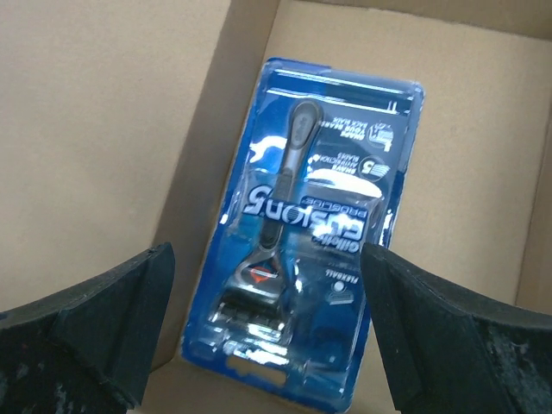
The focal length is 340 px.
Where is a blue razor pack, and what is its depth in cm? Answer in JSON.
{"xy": [279, 310], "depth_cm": 18.9}
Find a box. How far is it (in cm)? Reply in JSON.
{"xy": [116, 116], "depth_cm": 16.3}
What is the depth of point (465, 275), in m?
0.190
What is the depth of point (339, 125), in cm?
21.0
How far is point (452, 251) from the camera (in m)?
0.193
